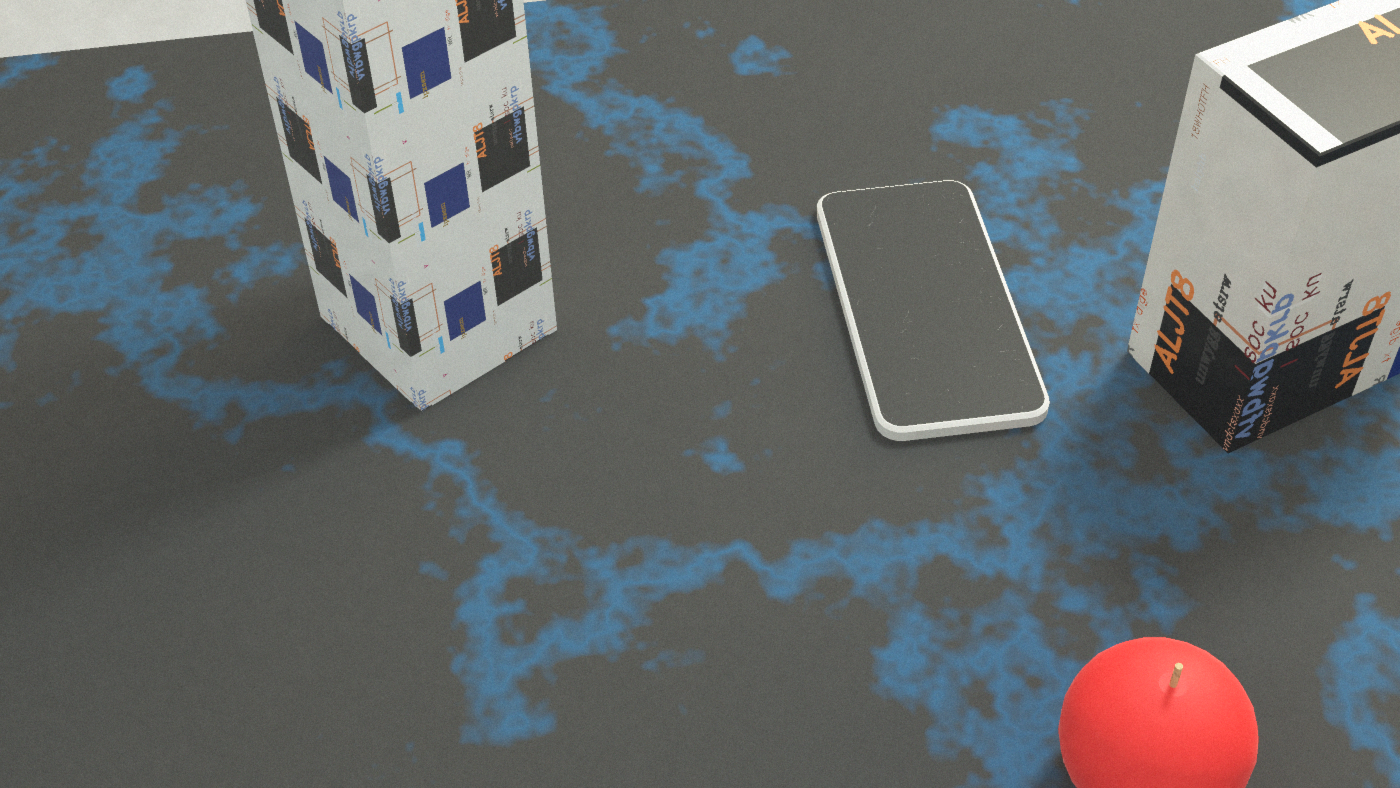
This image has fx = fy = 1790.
Ranking the phone at 929,312 and point 305,100 by depth, the farther comes out as the phone at 929,312.
Out of point 870,3 and point 934,592, closest to the camera is point 934,592.
The 3D distance between the phone at 929,312 and point 453,596 comes to twenty-three centimetres.
Measured in 3D, the distance from point 305,100 to point 870,3 is thirty-six centimetres.
distance from point 934,592 to point 909,343 is roughly twelve centimetres
From the viewpoint of this photo, point 909,343 is seventy-three centimetres away.
From point 1308,427 to point 1215,394 it is five centimetres.
